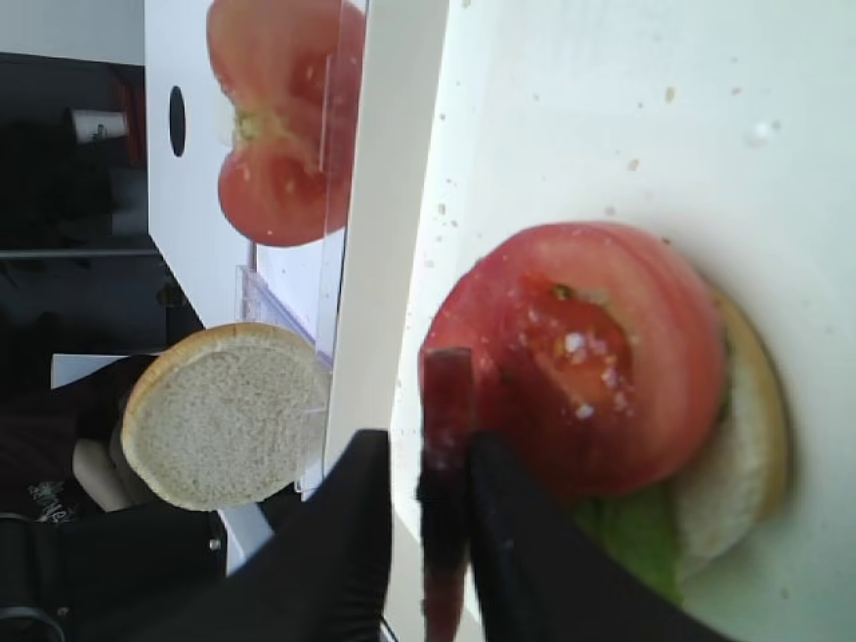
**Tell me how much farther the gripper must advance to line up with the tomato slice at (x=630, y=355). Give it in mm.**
11mm

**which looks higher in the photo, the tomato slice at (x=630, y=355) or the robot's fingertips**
the tomato slice at (x=630, y=355)

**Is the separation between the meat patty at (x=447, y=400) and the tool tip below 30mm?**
yep

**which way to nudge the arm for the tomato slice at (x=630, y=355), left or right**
right

